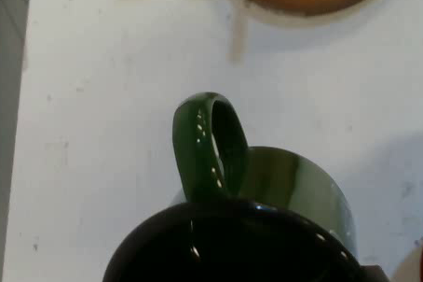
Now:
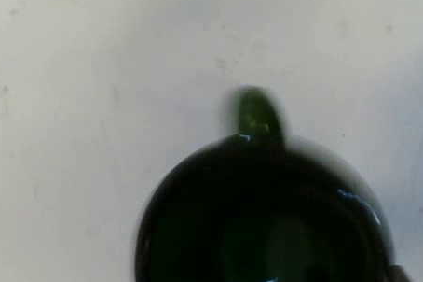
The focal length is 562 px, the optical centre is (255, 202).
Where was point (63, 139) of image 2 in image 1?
[106, 185]
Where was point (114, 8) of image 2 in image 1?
[155, 94]
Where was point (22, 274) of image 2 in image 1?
out of view
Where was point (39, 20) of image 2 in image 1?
[98, 96]
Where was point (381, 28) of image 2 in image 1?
[345, 127]
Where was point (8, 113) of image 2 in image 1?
[67, 162]
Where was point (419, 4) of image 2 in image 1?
[373, 113]
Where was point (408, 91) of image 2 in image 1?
[361, 173]
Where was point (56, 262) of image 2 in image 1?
[90, 277]
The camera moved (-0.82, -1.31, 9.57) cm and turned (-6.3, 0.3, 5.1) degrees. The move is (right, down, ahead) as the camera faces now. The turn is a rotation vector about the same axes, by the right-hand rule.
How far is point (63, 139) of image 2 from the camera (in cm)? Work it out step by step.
Match in image 1: (106, 185)
Lens distortion: small
With the camera's turn undone = (106, 185) rotated by (6.3, -0.3, -5.1) degrees = (98, 136)
Disparity in x = 98 - 63 = 35 px
Pixels from centre = 98 - 255 = -157 px
Depth = (focal length × move right - pixels from centre × move ahead) / disparity = (562 × (-0.82) - (-157) × 9.57) / 35 = (-460.84 - (-1502.49)) / 35 = 1041.65 / 35 = 29.8 cm
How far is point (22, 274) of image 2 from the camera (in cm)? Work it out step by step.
Match in image 1: out of view, so can't triangulate
Depth by eye ≈ 30.5 cm
